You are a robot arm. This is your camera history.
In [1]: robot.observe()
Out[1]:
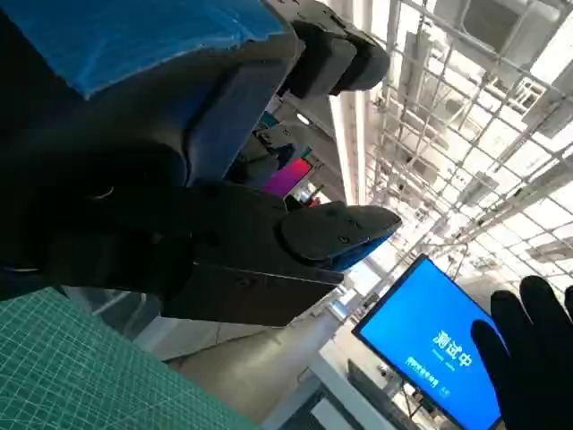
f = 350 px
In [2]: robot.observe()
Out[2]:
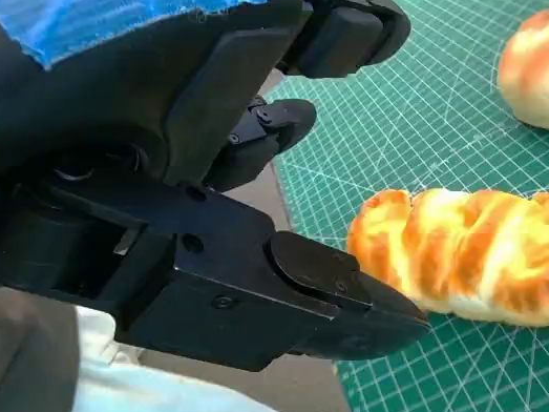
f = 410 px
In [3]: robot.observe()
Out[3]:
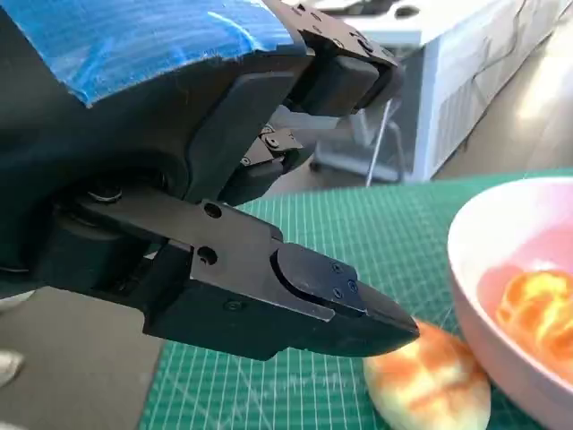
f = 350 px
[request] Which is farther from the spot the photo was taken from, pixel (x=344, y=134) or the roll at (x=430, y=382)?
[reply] pixel (x=344, y=134)
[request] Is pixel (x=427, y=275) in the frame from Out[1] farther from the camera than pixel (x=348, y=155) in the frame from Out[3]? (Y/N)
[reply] N
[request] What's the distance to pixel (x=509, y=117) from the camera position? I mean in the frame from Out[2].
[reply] approximately 25 centimeters
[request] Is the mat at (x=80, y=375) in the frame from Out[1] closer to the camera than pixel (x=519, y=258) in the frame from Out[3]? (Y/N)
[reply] N
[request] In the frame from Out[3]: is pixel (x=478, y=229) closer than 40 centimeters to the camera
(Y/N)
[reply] Y
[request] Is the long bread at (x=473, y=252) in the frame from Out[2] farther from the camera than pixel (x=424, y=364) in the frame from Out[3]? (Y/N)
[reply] N
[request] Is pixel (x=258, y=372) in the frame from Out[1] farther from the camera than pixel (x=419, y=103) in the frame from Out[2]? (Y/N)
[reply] Y
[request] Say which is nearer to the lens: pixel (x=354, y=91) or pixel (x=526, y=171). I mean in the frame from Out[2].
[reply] pixel (x=526, y=171)
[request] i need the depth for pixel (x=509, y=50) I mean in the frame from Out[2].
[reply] approximately 22 centimeters
